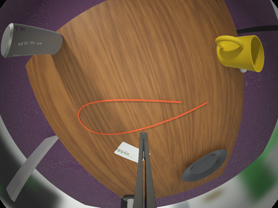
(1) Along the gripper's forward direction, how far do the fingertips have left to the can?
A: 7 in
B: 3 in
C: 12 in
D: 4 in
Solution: B
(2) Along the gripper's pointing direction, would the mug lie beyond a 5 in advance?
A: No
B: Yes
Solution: A
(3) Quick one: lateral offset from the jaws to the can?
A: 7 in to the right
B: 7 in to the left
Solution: B
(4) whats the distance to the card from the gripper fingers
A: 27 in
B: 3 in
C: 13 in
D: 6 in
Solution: D
